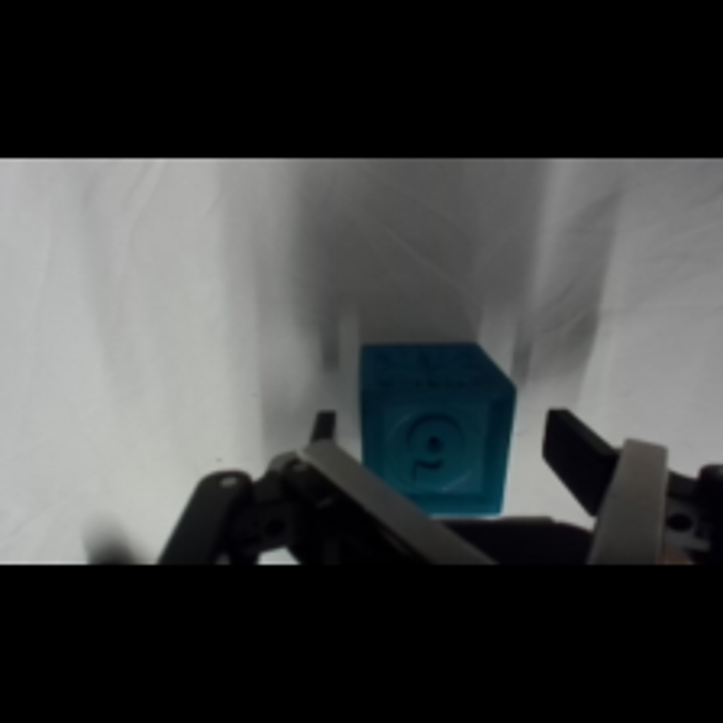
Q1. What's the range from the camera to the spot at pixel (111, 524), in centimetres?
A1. The depth is 22 centimetres.

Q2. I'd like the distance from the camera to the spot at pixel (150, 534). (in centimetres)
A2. About 22 centimetres from the camera.

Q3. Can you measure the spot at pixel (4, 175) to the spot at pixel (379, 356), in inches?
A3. It's about 7 inches.

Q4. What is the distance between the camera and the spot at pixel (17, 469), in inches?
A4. Around 8 inches.

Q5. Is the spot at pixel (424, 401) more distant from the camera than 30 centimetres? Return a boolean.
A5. False

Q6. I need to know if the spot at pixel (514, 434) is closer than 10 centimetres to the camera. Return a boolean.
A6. False

